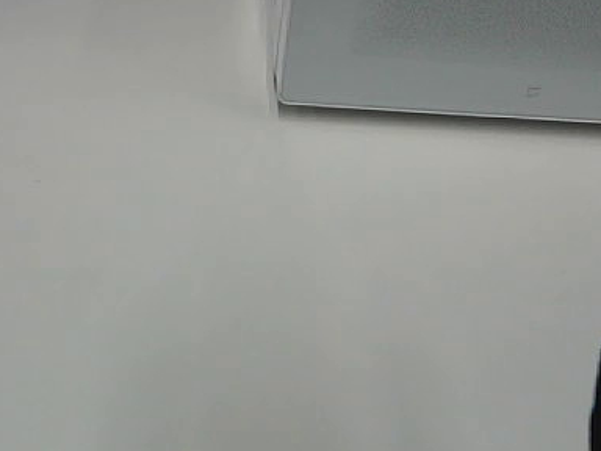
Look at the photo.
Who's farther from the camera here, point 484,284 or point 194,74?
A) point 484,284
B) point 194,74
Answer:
B
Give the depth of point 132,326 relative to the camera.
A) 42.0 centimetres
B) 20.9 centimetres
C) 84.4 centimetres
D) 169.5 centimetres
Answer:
A
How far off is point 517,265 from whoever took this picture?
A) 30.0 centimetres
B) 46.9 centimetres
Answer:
B
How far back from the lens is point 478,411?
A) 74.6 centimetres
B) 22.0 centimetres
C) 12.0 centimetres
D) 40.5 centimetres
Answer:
D
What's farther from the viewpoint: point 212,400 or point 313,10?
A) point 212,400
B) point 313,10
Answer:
B
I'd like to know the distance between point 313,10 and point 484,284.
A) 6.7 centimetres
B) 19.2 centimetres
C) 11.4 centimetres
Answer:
B
